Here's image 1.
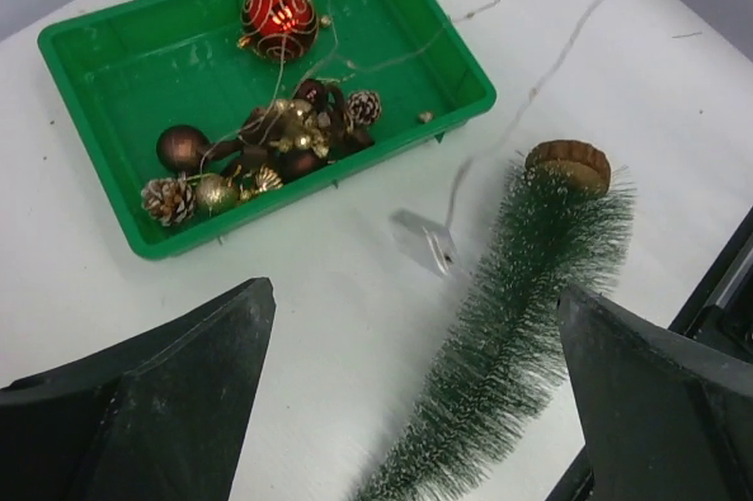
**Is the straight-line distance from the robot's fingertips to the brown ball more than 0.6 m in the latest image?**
No

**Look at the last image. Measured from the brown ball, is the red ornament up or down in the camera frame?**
up

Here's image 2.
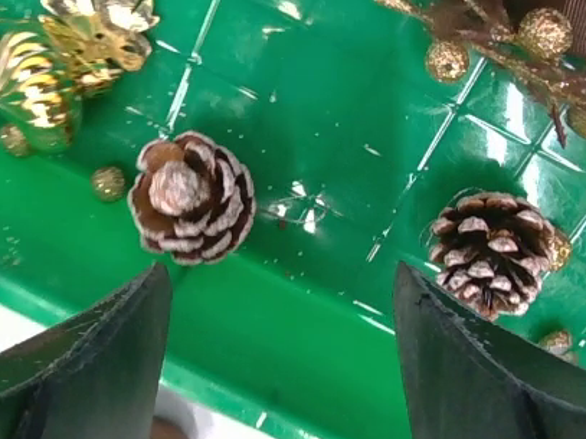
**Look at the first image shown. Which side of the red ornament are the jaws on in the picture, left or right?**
right

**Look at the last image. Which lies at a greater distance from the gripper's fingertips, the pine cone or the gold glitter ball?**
gold glitter ball

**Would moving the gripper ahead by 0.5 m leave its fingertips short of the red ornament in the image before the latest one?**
No

